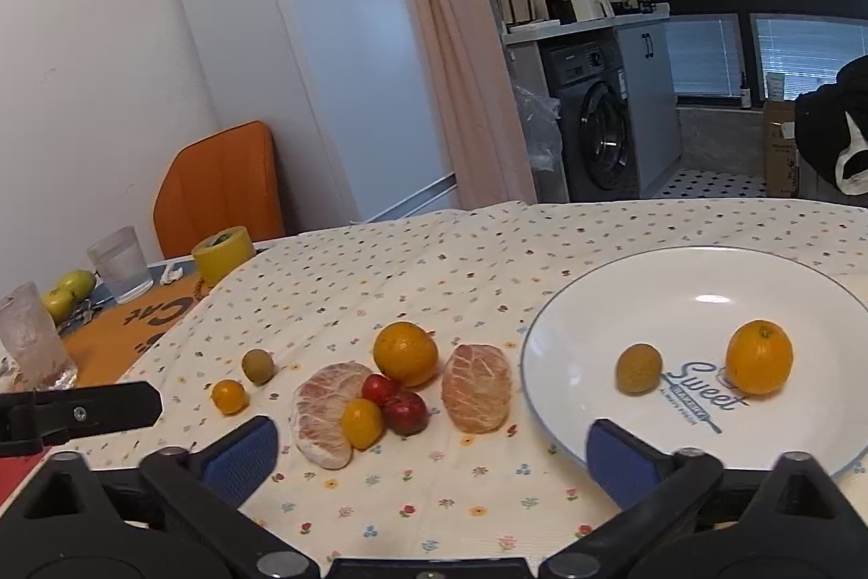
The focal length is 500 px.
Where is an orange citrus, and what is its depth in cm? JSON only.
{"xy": [362, 417], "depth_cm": 28.1}
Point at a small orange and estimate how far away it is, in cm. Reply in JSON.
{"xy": [760, 348], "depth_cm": 21.3}
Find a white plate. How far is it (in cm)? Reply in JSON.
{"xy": [683, 300], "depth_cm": 29.2}
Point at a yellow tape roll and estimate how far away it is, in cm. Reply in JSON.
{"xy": [225, 250], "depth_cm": 57.9}
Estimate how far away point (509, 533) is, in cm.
20.8
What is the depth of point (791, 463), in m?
0.07
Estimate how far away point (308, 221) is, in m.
1.22
